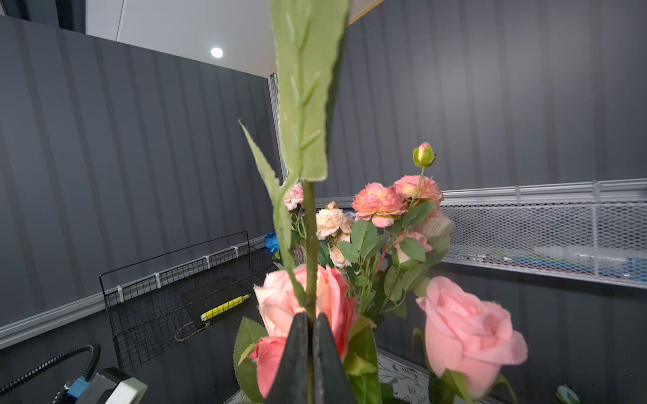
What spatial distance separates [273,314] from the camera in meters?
0.15

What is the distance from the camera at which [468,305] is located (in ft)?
0.47

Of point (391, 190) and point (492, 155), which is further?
point (492, 155)

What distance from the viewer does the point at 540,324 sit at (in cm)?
47.0

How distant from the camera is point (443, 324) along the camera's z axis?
0.465 ft

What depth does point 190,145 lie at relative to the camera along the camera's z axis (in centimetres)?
66.0

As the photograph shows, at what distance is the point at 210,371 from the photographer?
0.67 m

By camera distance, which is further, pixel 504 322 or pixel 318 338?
pixel 504 322

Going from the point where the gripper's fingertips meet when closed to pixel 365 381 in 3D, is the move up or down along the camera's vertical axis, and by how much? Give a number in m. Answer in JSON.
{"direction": "down", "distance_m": 0.057}

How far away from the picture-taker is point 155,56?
610 millimetres

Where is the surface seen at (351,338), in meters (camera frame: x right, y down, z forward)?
(0.026, 0.087, 0.148)

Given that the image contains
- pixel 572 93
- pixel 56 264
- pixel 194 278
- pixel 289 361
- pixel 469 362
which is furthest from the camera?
pixel 194 278

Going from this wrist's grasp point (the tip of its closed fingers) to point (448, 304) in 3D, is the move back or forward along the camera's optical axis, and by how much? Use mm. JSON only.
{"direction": "forward", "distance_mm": 55}

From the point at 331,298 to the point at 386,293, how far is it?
0.26 meters

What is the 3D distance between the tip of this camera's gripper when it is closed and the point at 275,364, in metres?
0.07

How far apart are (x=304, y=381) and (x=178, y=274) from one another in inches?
26.07

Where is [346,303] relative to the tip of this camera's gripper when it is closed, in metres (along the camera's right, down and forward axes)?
(0.024, 0.015, 0.055)

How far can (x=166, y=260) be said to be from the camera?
1.964 feet

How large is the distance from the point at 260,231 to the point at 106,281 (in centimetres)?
41.8

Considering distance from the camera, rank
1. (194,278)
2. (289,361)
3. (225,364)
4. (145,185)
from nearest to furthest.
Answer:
(289,361), (145,185), (194,278), (225,364)

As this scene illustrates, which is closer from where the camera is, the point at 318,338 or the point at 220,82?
the point at 318,338

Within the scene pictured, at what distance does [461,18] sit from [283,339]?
2.096ft

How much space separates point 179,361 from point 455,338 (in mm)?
734

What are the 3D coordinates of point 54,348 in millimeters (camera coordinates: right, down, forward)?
(-519, 289, 456)

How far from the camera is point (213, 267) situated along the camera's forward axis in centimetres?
67.5

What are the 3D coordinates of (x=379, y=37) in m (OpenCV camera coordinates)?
(0.180, -0.393, 0.595)

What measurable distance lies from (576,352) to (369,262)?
1.589ft
